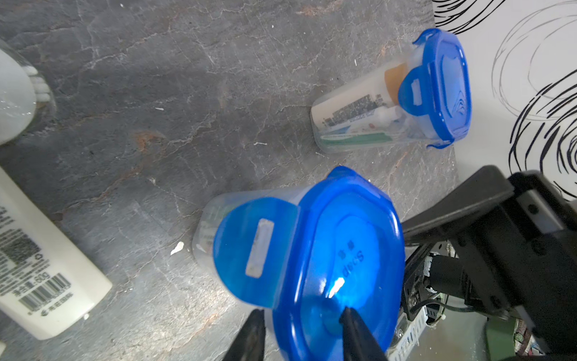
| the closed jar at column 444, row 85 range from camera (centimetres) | 18 |
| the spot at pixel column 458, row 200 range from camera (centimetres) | 14 |
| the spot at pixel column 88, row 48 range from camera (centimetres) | 17 |
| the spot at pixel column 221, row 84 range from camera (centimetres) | 23 |
